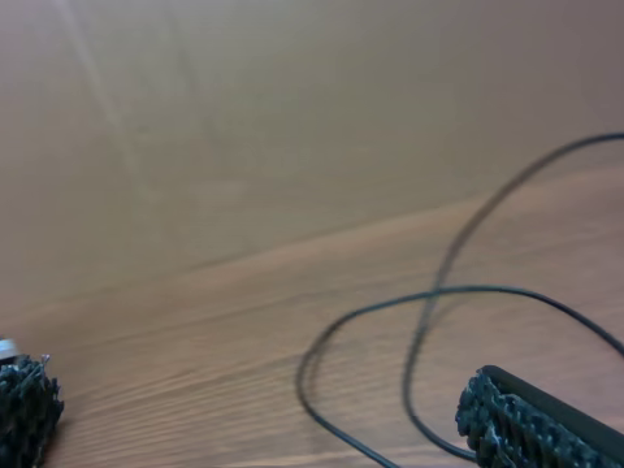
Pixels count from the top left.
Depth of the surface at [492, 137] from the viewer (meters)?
0.572 meters from the camera.
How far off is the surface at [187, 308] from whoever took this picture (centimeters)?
Roughly 56.4 centimeters from the viewpoint.
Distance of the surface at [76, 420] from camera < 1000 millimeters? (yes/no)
yes
